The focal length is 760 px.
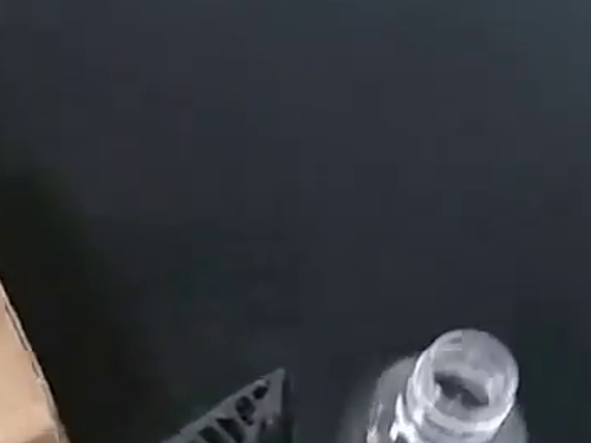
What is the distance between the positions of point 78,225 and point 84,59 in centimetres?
8.4

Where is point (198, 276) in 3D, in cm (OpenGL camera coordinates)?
(-3.4, -1.9, -27.2)

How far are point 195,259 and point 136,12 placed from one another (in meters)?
0.131

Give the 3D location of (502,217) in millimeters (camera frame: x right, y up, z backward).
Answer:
(79, 2, -287)

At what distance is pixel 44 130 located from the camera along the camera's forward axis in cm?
31.1

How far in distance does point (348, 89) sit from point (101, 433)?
0.169 m

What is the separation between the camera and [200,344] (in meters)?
0.257

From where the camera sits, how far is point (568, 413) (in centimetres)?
24.4

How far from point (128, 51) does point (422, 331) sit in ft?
0.572

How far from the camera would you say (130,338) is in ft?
0.848

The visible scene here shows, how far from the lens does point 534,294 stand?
0.880 feet

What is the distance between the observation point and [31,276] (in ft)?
0.894

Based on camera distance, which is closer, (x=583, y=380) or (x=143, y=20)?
(x=583, y=380)

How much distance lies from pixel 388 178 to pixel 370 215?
20 mm

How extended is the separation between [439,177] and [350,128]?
1.66 inches

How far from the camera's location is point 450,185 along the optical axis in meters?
0.296

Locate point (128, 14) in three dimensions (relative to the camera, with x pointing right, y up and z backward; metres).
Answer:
(-0.072, 0.090, -0.348)

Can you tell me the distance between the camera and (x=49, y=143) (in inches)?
12.10

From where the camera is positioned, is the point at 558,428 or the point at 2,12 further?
the point at 2,12

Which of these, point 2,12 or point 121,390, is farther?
point 2,12

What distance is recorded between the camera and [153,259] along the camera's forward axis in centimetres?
27.6
